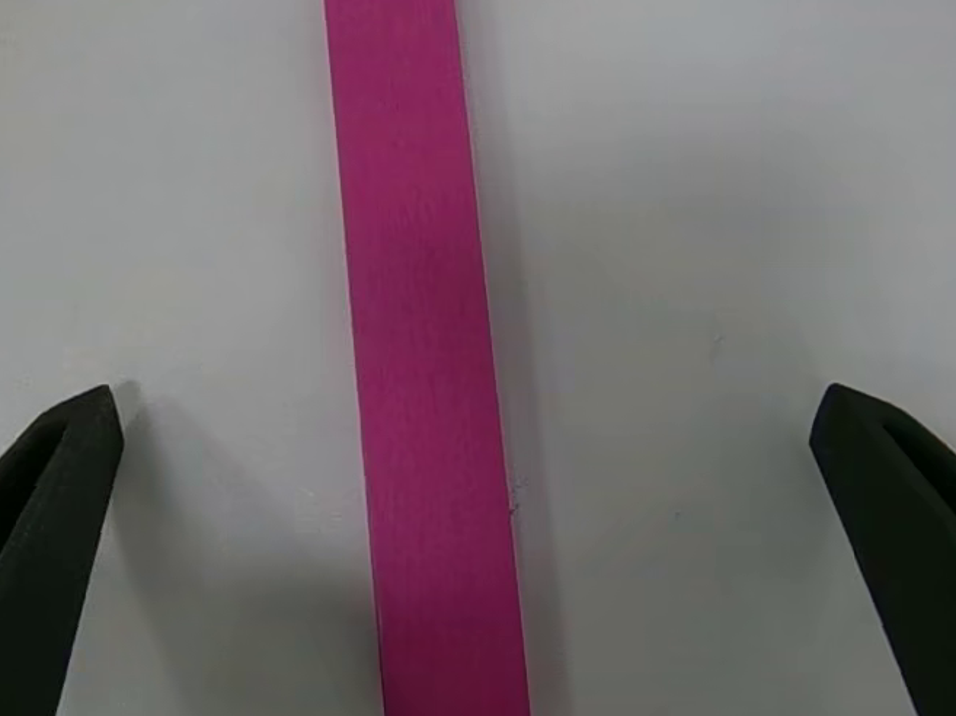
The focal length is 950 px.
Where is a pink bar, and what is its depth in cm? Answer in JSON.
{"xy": [450, 623], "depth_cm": 11.8}
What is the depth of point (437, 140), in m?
0.127
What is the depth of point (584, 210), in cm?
13.6
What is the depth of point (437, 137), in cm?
12.7
